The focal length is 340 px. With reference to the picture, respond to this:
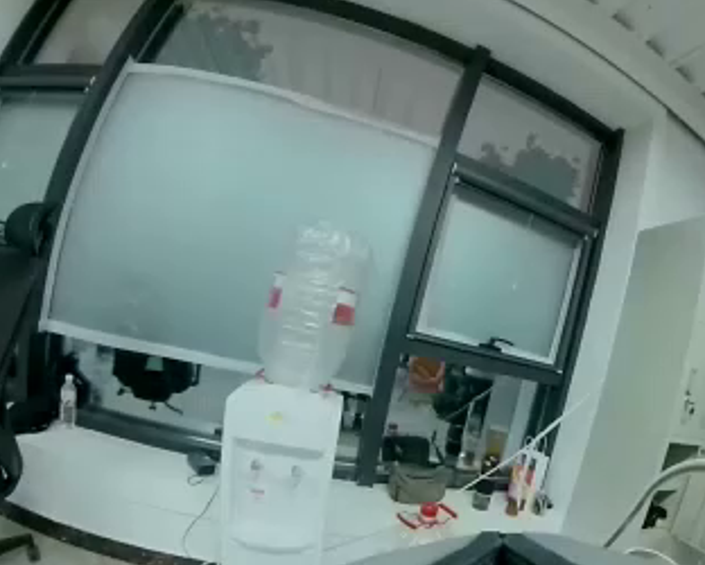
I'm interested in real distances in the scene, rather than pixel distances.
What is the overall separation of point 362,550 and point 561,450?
1049 millimetres

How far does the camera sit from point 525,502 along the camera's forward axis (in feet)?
3.89

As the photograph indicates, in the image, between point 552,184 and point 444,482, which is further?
point 552,184

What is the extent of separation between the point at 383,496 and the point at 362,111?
1791 millimetres

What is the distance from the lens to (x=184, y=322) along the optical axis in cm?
159.6

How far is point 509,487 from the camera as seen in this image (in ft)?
4.15

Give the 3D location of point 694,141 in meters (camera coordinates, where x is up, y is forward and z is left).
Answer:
(1.037, 1.373, -1.880)

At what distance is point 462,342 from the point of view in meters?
1.53

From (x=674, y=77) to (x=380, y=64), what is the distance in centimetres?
162.1

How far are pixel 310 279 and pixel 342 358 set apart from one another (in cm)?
26.8

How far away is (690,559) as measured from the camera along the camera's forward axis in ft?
2.01

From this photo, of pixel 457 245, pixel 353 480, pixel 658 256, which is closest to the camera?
pixel 658 256

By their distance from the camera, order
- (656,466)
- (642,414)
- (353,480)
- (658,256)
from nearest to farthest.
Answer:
(656,466) < (642,414) < (658,256) < (353,480)

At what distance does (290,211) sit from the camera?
1648 mm

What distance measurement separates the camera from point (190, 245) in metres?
1.64

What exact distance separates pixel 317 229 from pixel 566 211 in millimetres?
1297

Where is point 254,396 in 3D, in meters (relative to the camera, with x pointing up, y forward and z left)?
(-0.288, 0.927, 0.273)

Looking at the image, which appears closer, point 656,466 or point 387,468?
point 656,466

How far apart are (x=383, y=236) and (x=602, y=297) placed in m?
1.12

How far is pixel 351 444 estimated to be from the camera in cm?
155.3

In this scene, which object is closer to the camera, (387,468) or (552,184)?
(387,468)

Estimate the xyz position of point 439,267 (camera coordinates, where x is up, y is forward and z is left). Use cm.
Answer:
(7.7, 159.2, -39.3)

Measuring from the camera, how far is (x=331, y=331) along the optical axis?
0.98 m
